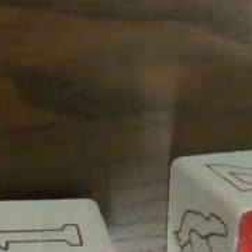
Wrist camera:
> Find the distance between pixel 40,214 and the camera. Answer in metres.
Around 0.092 metres.
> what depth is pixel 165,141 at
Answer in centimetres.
Around 11.2 centimetres.
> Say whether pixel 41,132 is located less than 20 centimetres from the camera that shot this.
Yes.
